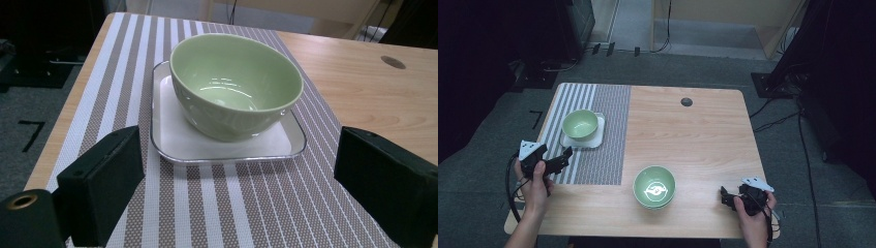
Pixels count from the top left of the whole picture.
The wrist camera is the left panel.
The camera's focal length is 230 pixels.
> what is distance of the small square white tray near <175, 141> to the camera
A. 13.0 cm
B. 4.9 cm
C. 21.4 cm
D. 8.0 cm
C.
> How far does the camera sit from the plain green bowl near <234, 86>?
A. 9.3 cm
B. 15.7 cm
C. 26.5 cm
C.
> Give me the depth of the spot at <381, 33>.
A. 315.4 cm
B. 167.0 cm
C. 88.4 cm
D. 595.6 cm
B.
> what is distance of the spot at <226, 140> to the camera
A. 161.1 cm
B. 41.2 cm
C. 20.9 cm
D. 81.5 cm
C.
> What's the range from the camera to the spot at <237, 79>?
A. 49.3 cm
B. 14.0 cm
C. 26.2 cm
C.
